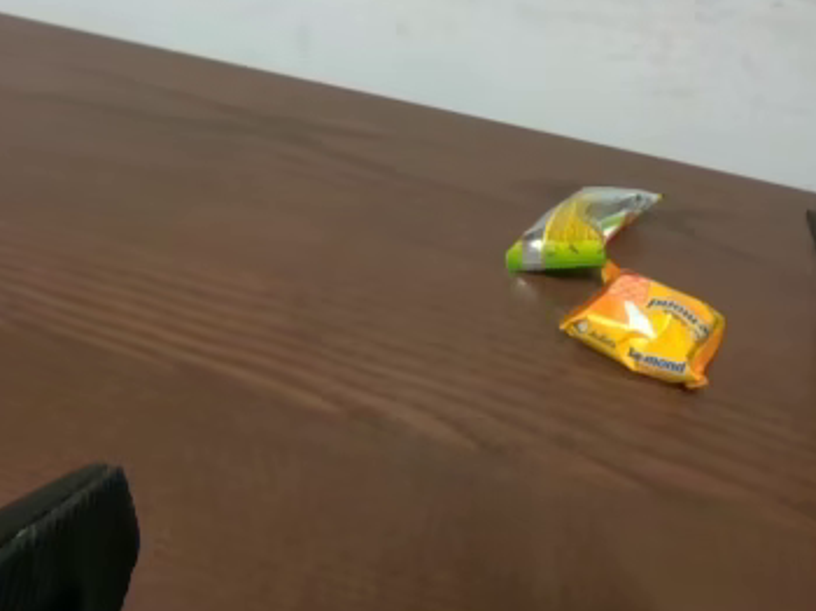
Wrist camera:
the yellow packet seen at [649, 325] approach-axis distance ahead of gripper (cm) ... 25
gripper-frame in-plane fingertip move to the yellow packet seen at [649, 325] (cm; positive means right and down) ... (9, 13)
